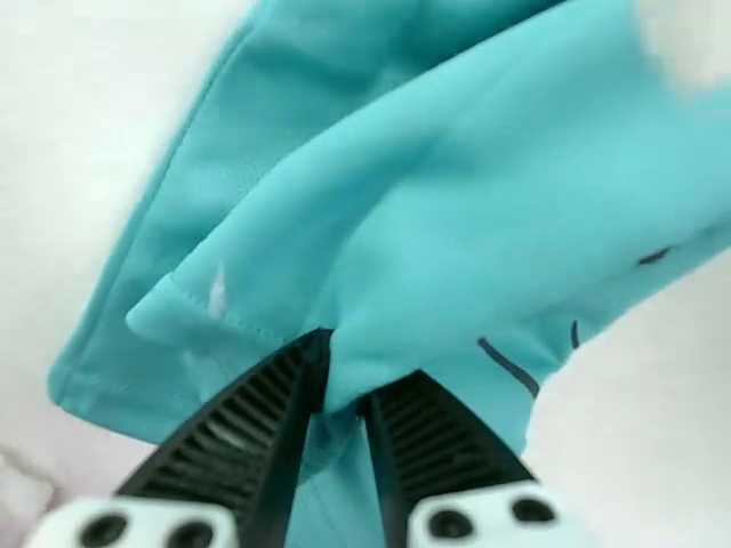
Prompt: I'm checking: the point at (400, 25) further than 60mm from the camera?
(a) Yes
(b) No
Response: a

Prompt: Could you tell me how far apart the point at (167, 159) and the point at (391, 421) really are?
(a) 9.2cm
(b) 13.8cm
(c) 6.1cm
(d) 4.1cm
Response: a

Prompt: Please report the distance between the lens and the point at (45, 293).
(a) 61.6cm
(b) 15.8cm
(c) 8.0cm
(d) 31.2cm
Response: b

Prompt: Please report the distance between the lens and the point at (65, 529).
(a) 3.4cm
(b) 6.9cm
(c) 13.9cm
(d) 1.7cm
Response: b

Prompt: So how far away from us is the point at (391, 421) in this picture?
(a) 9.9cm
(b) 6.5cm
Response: a

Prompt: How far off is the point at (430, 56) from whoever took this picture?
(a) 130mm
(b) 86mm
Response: a

